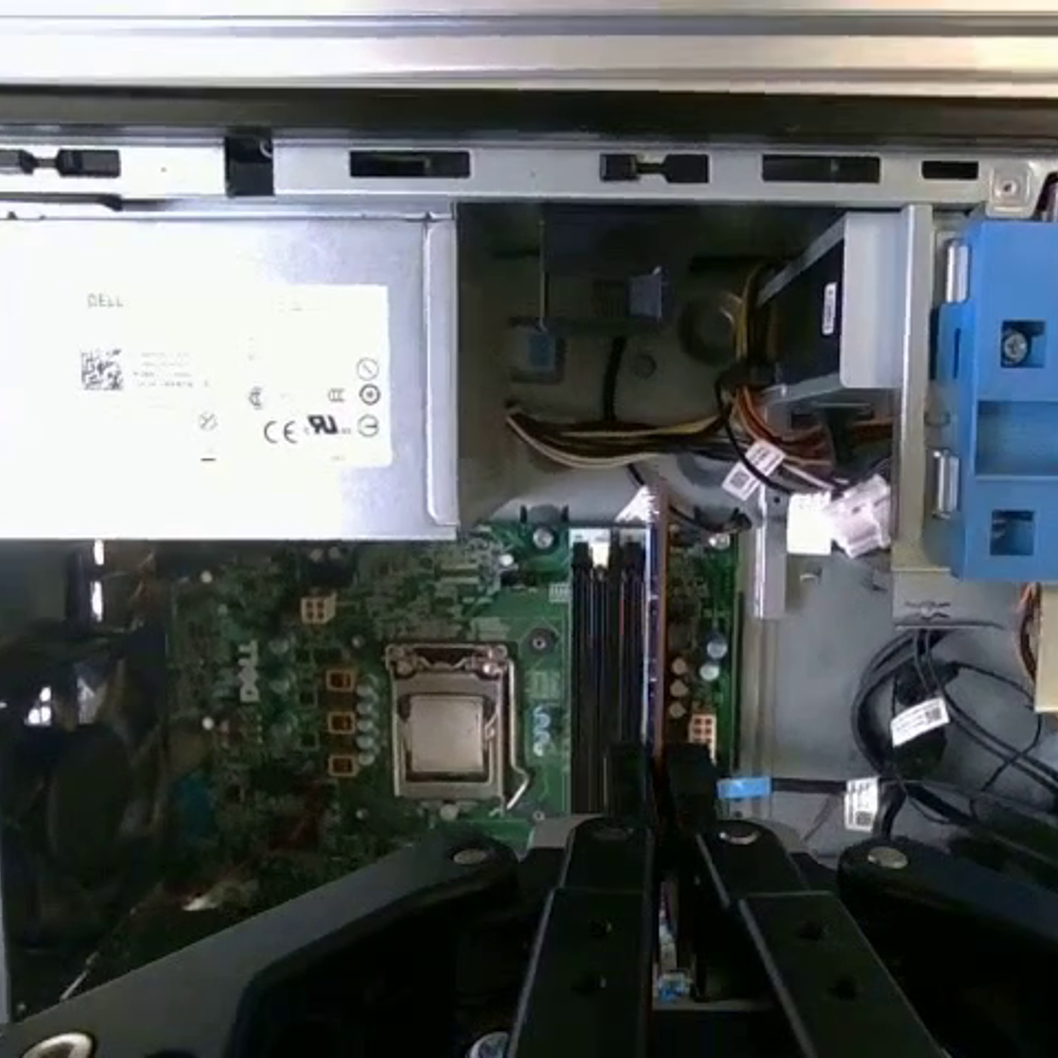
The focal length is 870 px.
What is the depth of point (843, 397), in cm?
24.0
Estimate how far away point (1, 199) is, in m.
0.198
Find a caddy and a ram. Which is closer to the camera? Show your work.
Caddy: at (1041, 397), depth ~ 19.7 cm
Ram: at (655, 640), depth ~ 34.3 cm
Comparison: 19.7 < 34.3
Closer to the camera: caddy
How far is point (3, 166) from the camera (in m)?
0.192
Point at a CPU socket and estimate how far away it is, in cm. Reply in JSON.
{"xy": [452, 735], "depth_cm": 36.0}
